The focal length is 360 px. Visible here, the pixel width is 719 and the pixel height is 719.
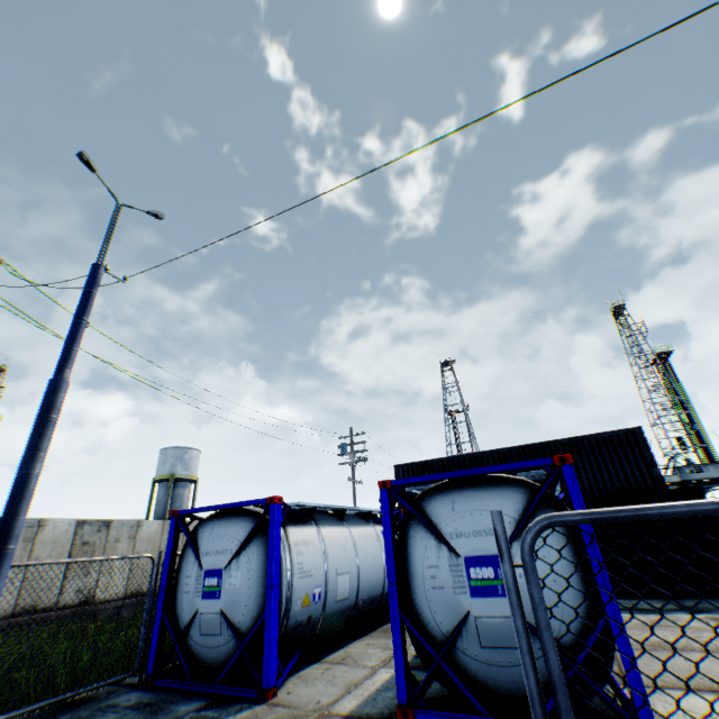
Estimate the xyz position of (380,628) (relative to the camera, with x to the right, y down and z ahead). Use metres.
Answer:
(0.56, 7.23, 9.66)

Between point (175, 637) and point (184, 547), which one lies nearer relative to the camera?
point (175, 637)

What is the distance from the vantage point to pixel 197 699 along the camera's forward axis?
5.87m

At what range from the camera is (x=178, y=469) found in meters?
37.8

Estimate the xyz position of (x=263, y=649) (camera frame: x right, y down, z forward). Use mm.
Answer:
(-1669, 5046, 6246)

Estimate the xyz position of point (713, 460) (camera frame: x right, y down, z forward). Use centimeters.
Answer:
(4736, 1343, 4803)

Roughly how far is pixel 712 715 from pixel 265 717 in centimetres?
565

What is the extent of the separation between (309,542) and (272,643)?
197 centimetres

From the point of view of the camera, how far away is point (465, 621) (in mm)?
4887

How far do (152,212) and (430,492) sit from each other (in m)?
9.55

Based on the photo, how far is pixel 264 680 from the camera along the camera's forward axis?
19.0 ft

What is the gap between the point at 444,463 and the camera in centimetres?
1989

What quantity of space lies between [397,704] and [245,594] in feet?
10.3

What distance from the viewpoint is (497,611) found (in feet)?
15.6

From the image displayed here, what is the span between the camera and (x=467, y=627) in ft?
15.9

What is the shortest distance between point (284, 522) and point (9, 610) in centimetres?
1153

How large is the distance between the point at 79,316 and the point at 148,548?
13.4m

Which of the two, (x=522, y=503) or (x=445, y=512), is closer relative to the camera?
(x=522, y=503)

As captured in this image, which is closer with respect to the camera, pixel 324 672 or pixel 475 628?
pixel 475 628

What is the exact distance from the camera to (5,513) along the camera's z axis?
213 inches

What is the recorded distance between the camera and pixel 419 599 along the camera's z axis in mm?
5332

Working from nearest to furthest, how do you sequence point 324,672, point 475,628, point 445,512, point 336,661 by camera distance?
1. point 475,628
2. point 445,512
3. point 324,672
4. point 336,661

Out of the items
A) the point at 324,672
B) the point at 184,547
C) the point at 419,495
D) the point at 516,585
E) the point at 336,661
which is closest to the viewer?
the point at 516,585
